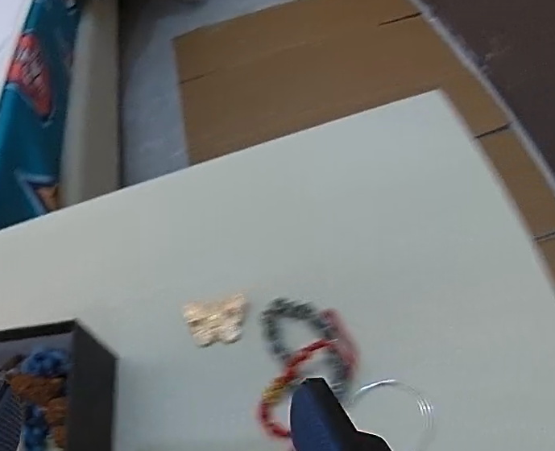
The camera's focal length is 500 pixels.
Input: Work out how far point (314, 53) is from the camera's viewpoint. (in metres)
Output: 1.196 m.
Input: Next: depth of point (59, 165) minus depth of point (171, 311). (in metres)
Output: Around 0.383 m deeper.
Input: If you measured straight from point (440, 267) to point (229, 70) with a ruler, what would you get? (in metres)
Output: Looks like 1.035 m.
